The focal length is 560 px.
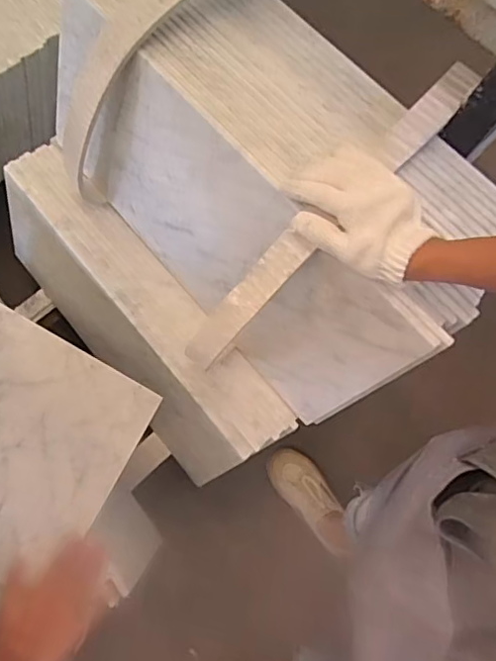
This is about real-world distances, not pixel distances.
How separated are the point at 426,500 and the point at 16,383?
546 millimetres

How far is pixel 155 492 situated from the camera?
116.5cm

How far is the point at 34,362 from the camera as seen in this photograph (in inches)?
30.70

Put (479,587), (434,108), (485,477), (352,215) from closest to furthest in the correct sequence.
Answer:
(479,587)
(485,477)
(352,215)
(434,108)

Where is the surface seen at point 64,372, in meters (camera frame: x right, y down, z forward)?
(-0.264, 0.059, 0.785)

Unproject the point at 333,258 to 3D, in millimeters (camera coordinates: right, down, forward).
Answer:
(84, -75, 576)

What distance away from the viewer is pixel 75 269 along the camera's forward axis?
0.950 meters

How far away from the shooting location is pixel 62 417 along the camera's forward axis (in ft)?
2.534

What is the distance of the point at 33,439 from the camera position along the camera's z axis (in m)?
0.760

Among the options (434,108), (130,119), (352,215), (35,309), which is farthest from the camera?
(35,309)

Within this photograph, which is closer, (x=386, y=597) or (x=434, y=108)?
(x=386, y=597)

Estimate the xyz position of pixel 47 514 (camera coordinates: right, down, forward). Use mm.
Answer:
(-268, 240, 740)

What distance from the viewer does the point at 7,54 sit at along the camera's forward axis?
3.091 ft

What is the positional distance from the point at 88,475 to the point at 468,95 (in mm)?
644

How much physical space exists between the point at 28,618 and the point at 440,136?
0.735 m

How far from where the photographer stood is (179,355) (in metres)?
0.813

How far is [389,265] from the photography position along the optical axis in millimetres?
541

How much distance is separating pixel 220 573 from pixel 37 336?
63.7 cm

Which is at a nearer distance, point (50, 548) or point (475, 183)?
point (475, 183)

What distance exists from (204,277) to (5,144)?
607 mm

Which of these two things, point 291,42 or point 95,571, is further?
point 95,571

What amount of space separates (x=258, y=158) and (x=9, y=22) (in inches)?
28.44

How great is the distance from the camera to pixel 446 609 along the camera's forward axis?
0.396 metres
